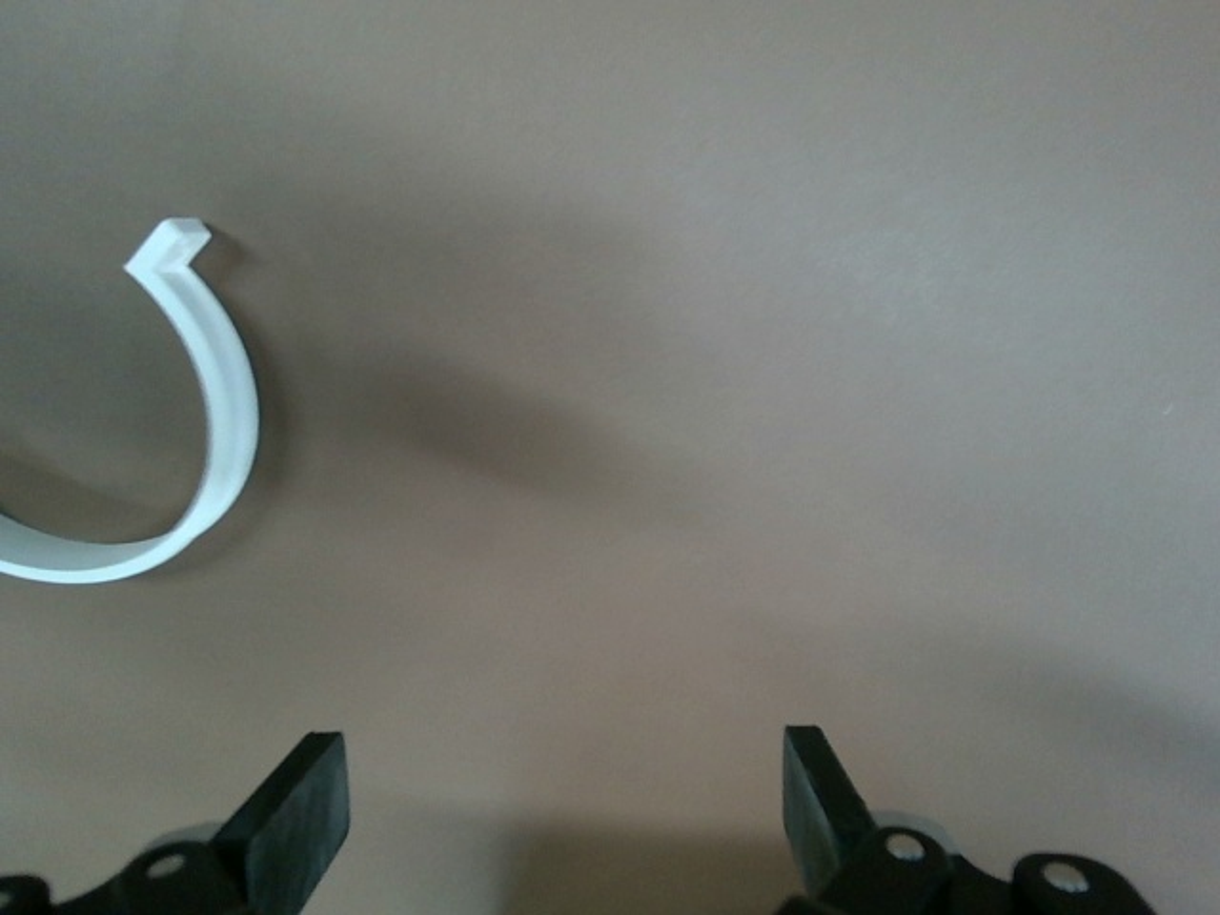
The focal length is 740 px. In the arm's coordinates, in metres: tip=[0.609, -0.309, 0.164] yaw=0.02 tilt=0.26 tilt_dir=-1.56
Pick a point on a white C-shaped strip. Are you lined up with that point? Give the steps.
White C-shaped strip: at (31, 553)
Spot straight below the gripper: (591, 480)
Error right in the image: about -0.243 m
Error up in the image: about -0.023 m
Image right, in the arm's axes = (cos(yaw), sin(yaw)) = (cos(0.02), sin(0.02)) = (1.000, 0.020)
Image up, in the arm's axes = (-sin(yaw), cos(yaw)) = (-0.020, 1.000)
Move = error right * image right + error up * image up = -0.243 * (1.000, 0.020) + (-0.023) * (-0.020, 1.000) = (-0.243, -0.028) m
New position = tip + move = (0.609, -0.309) + (-0.243, -0.028) = (0.366, -0.337) m
Length of the move = sqrt((-0.243)^2 + (-0.028)^2) = 0.245 m
Lined up (within 0.02 m)? 0.245 >= 0.02, so no
